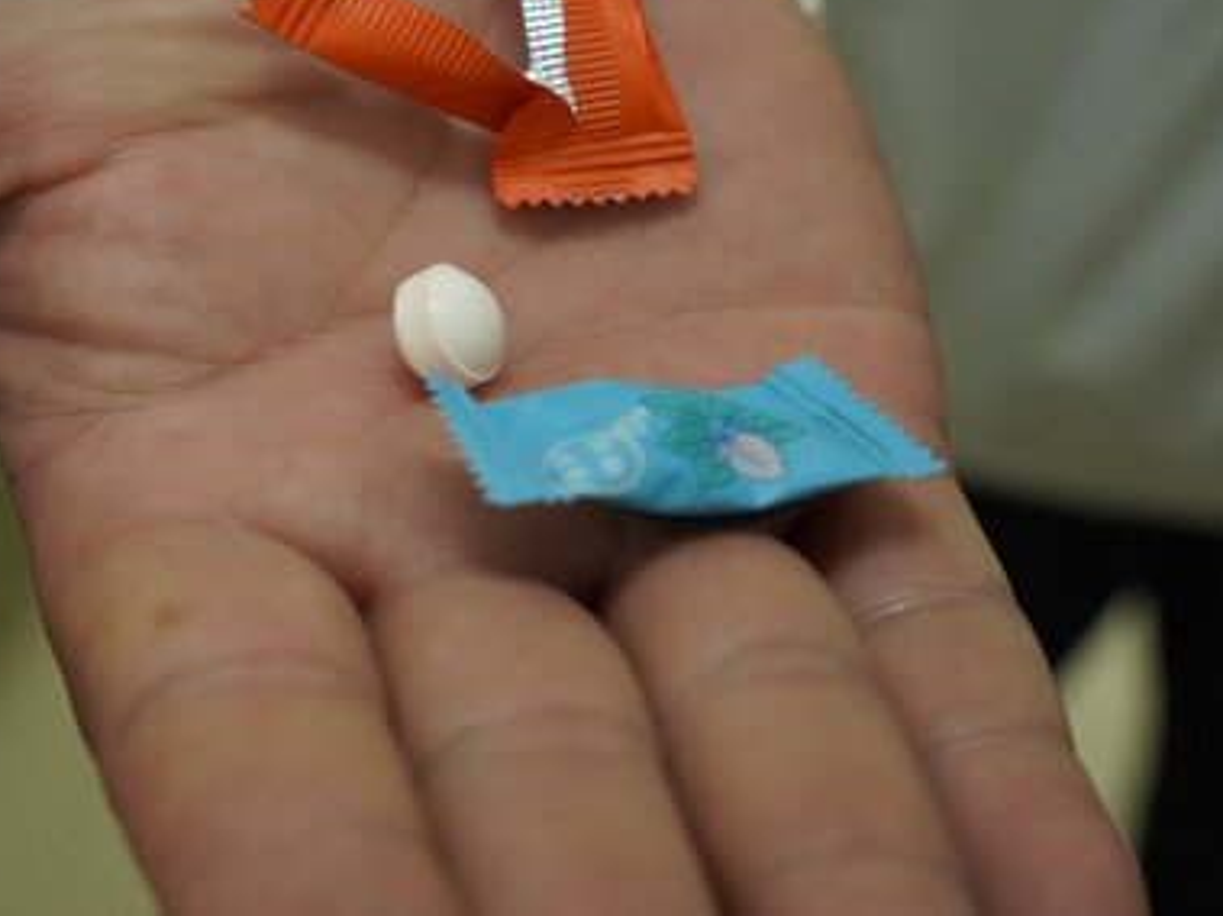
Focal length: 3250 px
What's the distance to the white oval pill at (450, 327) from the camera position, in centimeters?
Roughly 28.2 centimeters from the viewpoint.

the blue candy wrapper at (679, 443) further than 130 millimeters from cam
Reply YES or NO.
YES.

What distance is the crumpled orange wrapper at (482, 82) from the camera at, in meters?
I'd say 0.309 meters.

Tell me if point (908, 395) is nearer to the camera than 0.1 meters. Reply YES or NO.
NO.

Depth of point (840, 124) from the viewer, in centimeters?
It's roughly 31.5 centimeters from the lens.

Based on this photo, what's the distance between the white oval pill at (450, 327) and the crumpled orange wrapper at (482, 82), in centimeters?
It's about 3.5 centimeters.

